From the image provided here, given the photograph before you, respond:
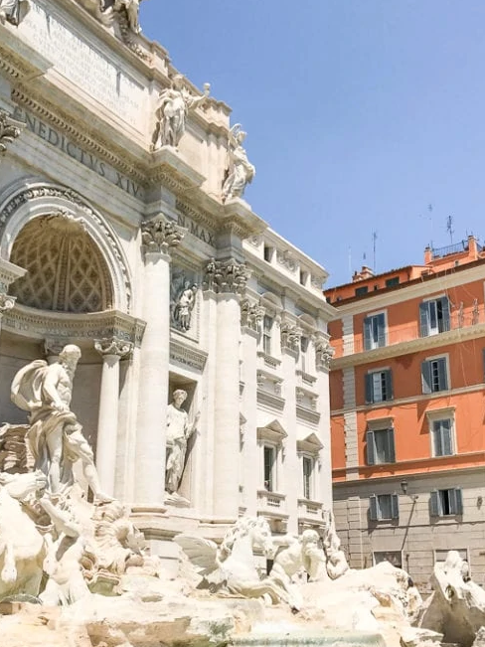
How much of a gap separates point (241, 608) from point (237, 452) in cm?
834

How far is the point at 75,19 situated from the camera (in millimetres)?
18789

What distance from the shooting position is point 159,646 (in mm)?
8843

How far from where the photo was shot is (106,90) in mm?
19537

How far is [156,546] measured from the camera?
16867 mm

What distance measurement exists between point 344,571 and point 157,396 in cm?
699

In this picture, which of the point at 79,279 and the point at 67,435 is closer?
the point at 67,435

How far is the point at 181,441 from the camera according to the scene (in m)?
19.5

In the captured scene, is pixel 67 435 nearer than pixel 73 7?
Yes

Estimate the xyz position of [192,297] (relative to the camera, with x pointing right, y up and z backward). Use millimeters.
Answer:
(-1303, 665, -21092)

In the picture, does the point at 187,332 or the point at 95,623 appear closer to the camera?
the point at 95,623

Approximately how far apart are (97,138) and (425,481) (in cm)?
1807

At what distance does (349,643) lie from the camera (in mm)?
10627

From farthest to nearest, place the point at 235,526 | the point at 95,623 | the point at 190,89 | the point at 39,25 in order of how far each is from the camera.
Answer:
the point at 190,89 > the point at 39,25 > the point at 235,526 > the point at 95,623

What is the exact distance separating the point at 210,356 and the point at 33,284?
4923mm

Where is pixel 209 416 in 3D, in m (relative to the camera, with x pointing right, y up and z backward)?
(-0.84, -2.36, -20.48)

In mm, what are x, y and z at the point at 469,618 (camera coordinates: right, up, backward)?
(4974, -6468, -17695)

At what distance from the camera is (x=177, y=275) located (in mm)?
20822

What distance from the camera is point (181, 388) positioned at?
20.4 m

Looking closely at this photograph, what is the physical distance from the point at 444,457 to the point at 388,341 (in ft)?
17.7

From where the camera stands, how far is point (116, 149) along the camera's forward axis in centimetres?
1876

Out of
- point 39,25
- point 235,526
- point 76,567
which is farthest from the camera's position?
point 39,25

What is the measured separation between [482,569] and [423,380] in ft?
23.8
